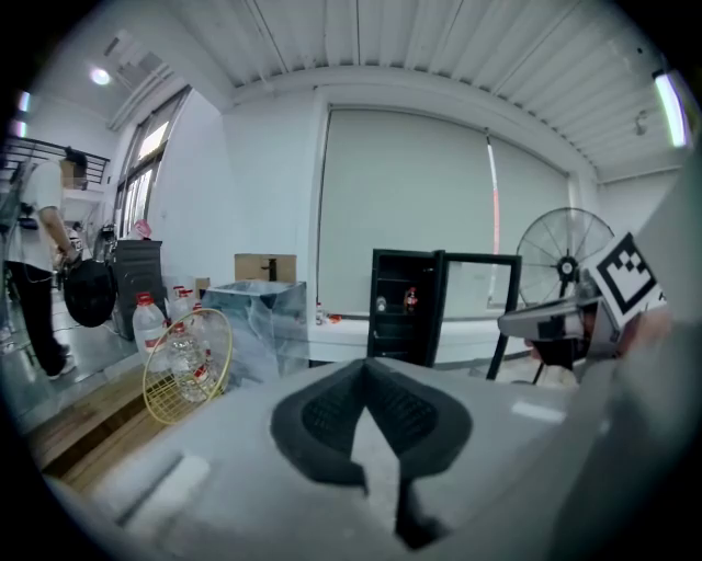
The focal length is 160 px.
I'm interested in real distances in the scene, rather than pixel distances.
Prompt: What is the distance between the spot at pixel (382, 247) and the spot at pixel (380, 292), measured point to point?
Response: 0.44 metres

Prompt: Please report the distance between the lens and the spot at pixel (398, 161).
Response: 1.30 metres

Prompt: From the camera, how far is the spot at pixel (380, 292)?
Response: 1.18 metres

